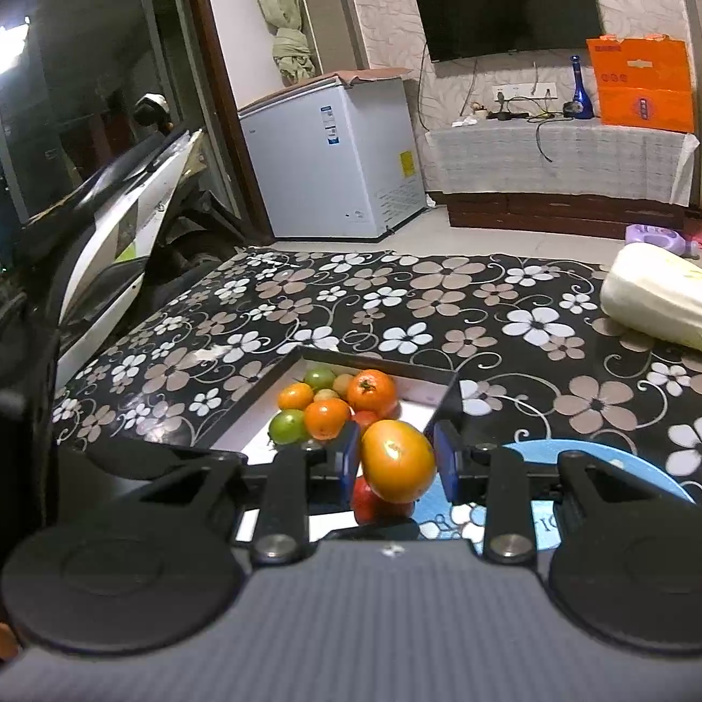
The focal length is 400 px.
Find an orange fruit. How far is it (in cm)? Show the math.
Pixel: (326, 418)
Edge pixels: (304, 424), (350, 414)
Span in the image = √((350 - 304)² + (424 - 414)²) = 47 px
True span ≈ 3.8 cm
Distance = focal length · true span / span in the image = 400 · 3.8 / 47 = 32.3 cm
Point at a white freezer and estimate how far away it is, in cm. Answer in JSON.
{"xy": [332, 149], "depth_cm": 179.0}
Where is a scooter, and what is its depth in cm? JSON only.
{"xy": [137, 233], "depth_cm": 102.1}
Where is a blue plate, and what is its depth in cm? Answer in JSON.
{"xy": [440, 520], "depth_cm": 23.0}
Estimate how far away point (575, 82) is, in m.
1.518
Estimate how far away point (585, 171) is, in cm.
143.3
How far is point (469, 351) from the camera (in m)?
0.393
